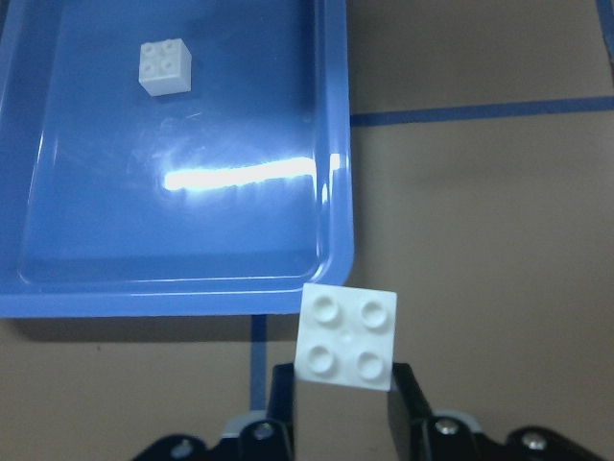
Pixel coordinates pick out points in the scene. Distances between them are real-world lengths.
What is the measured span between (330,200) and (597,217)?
0.520 ft

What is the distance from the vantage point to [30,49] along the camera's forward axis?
349mm

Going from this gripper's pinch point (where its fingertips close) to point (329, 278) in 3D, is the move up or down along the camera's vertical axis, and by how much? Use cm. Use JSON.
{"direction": "up", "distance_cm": 3.1}

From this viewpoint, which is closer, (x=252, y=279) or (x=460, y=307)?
(x=460, y=307)

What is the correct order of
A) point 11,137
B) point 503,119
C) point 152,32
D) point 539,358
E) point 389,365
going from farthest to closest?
point 152,32
point 11,137
point 503,119
point 539,358
point 389,365

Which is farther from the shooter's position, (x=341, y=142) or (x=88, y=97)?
(x=88, y=97)

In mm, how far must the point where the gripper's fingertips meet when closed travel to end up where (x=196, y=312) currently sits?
123

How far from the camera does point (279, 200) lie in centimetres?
29.8

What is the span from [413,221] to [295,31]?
169 millimetres

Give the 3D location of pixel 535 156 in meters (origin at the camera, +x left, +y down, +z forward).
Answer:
(-0.142, -0.047, 0.280)

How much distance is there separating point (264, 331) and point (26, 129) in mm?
240

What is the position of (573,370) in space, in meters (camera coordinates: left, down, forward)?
(-0.146, 0.077, 0.245)

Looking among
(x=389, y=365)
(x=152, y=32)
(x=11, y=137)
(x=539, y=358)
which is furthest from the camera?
(x=152, y=32)

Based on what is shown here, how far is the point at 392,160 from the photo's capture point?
29.4cm

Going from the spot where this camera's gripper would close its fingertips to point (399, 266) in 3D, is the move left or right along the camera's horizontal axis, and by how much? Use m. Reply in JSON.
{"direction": "right", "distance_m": 0.044}

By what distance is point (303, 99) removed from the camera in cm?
31.5

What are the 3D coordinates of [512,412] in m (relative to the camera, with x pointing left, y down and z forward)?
(-0.112, 0.100, 0.245)

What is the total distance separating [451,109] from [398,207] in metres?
0.08

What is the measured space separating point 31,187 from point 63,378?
0.471ft

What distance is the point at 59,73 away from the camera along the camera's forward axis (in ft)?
1.18

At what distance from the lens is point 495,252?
26.8cm

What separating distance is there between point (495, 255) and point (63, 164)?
1.017 ft

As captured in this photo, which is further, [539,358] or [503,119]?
[503,119]

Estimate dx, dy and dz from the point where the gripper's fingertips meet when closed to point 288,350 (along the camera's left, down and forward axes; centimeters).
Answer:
(2.4, 1.6, 11.3)

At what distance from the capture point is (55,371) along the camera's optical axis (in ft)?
0.97

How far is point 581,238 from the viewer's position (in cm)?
26.2

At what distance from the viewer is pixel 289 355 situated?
27.3 cm
